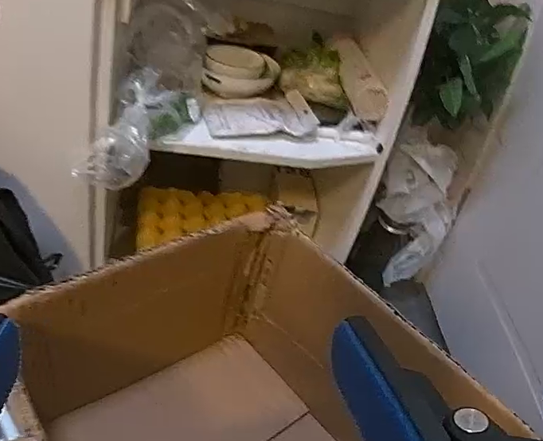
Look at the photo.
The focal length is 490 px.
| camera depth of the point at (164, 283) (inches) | 13.0 |
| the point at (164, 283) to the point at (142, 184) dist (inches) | 31.8 |
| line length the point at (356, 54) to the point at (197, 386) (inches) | 28.4 |
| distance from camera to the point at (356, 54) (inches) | 35.7 |
